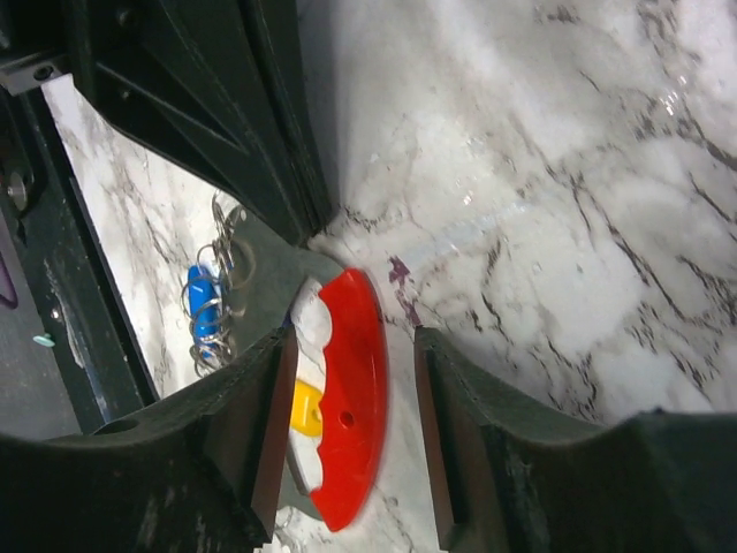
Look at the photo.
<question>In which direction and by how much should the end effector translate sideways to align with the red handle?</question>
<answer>left by 0.1 cm</answer>
